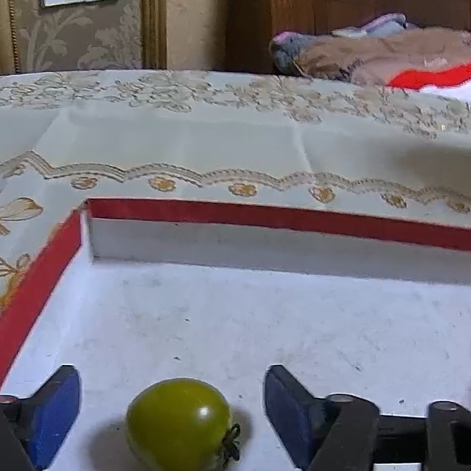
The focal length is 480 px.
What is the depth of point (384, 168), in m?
0.342
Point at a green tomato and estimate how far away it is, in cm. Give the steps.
Location: (179, 430)
Endpoints: (134, 455), (230, 406)
Span in the image = sqrt((230 - 134)^2 + (455 - 406)^2) = 108 px
Actual span: about 3.4 cm
Depth = focal length * actual span / span in the image = 480 * 3.4 / 108 = 15.1 cm
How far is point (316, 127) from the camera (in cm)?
40.0
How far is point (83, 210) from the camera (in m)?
0.222
